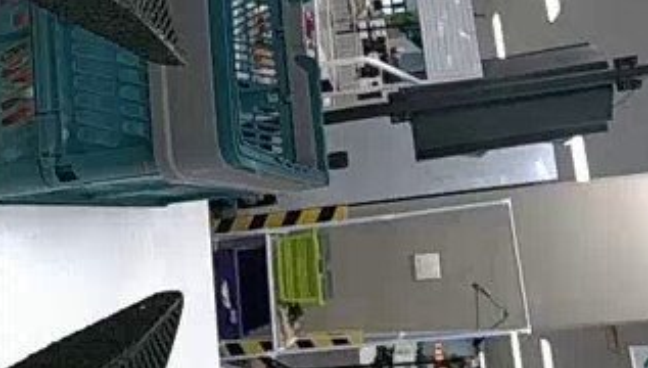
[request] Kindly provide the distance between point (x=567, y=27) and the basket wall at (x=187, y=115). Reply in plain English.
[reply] ~4.52 meters
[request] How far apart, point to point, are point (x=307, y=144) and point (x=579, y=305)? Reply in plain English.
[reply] Around 2.01 meters, point to point.
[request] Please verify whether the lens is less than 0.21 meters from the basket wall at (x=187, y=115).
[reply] No.
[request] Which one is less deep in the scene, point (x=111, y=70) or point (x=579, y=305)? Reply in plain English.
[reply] Point (x=111, y=70) is in front.
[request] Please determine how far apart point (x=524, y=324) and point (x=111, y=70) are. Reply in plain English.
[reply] Roughly 2.08 meters.
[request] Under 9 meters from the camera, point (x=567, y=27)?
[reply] Yes.
